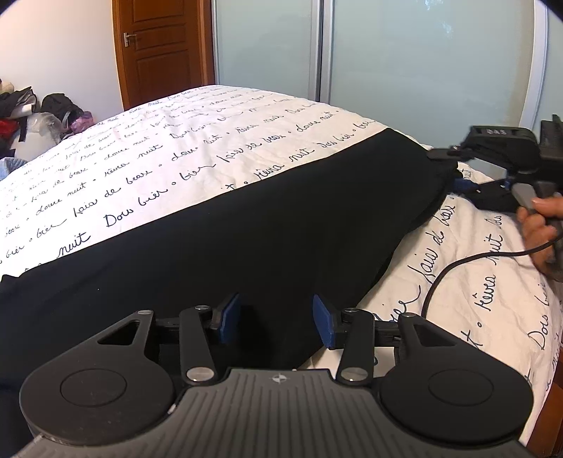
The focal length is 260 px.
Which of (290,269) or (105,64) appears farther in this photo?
(105,64)

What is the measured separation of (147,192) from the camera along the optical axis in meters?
0.266

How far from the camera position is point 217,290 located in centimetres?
16.4

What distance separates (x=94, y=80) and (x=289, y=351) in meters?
2.469

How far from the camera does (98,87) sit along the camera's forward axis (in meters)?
1.547

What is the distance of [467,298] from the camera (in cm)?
15.7

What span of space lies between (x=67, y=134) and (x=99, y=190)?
1.818 meters

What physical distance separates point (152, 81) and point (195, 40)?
57.1 centimetres

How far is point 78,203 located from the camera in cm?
25.9

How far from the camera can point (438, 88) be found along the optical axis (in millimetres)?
545

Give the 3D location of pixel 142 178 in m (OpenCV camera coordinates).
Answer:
(-0.170, -0.074, 0.289)

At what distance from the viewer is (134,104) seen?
1.840 m

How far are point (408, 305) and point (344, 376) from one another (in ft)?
0.410

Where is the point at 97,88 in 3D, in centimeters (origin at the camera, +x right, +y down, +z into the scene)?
(-153.7, -125.7, 154.6)

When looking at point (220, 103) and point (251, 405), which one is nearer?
point (251, 405)

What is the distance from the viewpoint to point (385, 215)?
0.218 meters

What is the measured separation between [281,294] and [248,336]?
36 mm

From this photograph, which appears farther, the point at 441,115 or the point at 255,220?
the point at 441,115

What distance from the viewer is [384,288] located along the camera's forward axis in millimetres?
172

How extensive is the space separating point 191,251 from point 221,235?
27mm

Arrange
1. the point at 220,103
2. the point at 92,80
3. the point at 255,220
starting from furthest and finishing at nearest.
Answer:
1. the point at 92,80
2. the point at 220,103
3. the point at 255,220

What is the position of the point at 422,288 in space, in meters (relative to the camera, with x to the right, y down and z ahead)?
(0.104, 0.037, 0.170)

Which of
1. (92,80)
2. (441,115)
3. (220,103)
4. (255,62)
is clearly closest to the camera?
(220,103)
